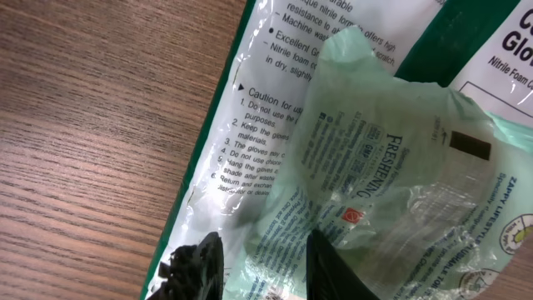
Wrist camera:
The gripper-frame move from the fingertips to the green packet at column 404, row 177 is 0.037 meters to the right, 0.035 meters up and 0.010 meters back.
